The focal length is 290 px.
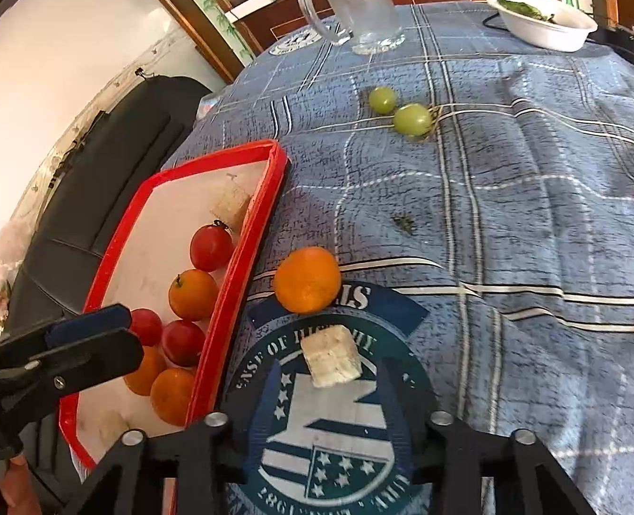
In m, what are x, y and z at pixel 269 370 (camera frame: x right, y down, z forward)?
(-0.018, 0.043, 0.103)

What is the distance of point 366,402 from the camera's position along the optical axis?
0.124 metres

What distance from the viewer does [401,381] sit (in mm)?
90

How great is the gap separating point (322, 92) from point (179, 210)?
7.27 inches

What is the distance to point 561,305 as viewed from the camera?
0.332 ft

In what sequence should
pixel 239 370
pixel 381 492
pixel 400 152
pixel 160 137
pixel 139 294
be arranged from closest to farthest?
pixel 381 492
pixel 239 370
pixel 400 152
pixel 139 294
pixel 160 137

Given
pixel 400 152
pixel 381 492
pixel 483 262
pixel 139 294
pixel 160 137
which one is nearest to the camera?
pixel 381 492

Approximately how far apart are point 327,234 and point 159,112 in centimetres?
116.3

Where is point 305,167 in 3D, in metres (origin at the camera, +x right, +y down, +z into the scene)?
(-0.009, -0.074, 0.231)

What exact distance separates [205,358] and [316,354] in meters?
0.065

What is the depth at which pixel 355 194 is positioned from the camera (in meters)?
0.192

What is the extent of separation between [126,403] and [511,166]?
0.333 metres

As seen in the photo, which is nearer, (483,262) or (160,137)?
(483,262)

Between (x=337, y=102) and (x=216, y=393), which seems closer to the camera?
(x=216, y=393)

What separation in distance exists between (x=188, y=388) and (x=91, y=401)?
0.182m

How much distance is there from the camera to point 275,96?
13.39 inches

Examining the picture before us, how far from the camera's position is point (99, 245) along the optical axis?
76.6cm

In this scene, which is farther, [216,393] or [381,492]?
[216,393]

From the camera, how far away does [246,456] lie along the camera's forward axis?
6.4 centimetres

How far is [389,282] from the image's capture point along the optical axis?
145 millimetres

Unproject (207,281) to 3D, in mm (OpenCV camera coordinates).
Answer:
(-72, 14, 182)

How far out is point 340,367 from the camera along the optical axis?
119 millimetres

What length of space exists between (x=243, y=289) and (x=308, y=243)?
0.050 m
